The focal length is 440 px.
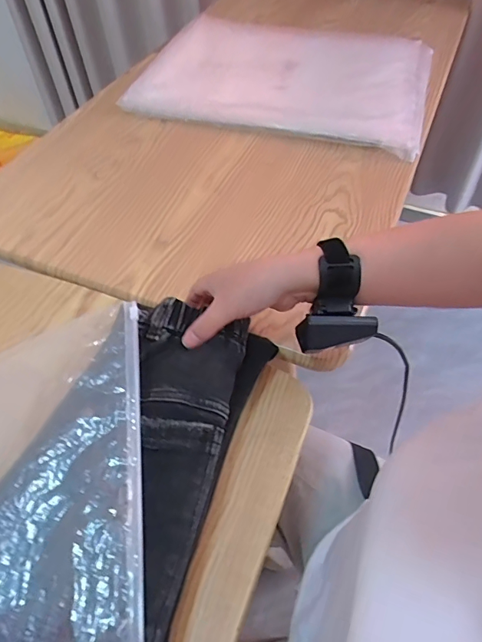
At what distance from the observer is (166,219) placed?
1.895 feet

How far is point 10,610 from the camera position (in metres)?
0.299

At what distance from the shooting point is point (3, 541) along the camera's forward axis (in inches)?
12.63

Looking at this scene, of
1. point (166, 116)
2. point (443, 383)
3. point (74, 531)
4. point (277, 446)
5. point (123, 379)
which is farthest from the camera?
point (443, 383)

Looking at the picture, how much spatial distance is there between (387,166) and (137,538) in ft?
2.105

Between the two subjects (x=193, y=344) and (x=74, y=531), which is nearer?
(x=74, y=531)

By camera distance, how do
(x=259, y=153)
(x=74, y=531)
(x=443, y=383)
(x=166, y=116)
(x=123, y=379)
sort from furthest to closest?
1. (x=443, y=383)
2. (x=166, y=116)
3. (x=259, y=153)
4. (x=123, y=379)
5. (x=74, y=531)

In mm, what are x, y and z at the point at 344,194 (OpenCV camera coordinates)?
(151, -186, 639)

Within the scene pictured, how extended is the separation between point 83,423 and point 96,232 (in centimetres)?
31.4

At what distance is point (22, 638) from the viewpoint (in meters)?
0.292

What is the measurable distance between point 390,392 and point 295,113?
31.60 inches

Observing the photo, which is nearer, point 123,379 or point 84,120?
point 123,379

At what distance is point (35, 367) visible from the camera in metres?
0.454

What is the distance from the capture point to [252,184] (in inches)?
24.81

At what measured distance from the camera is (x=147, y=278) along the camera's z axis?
0.533 m

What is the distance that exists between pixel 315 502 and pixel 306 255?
357 mm

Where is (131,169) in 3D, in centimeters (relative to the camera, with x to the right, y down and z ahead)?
(-16.8, -23.2, 66.9)

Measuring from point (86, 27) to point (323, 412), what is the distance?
1.445 meters

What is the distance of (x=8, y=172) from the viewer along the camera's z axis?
26.07 inches

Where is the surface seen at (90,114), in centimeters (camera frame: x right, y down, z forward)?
(-26.0, -35.8, 75.6)

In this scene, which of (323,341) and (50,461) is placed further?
(323,341)

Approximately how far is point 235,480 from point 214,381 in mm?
94

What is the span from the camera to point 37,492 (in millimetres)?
335
